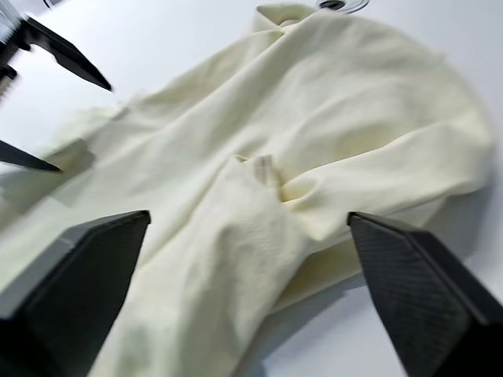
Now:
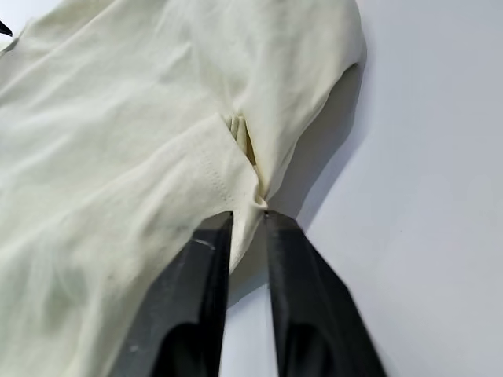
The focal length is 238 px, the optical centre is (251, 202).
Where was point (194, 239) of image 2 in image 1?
on the gripper
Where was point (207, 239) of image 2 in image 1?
on the gripper
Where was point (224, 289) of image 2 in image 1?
on the gripper
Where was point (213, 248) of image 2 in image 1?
on the gripper
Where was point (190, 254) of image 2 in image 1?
on the gripper
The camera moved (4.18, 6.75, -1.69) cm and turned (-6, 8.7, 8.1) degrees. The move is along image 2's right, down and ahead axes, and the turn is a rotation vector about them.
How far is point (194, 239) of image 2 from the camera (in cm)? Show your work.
Same point in image 1: it moves with the camera, so can't triangulate
Estimated depth ≈ 7.4 cm
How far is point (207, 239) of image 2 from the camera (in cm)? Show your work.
Same point in image 1: it moves with the camera, so can't triangulate
Estimated depth ≈ 7.3 cm
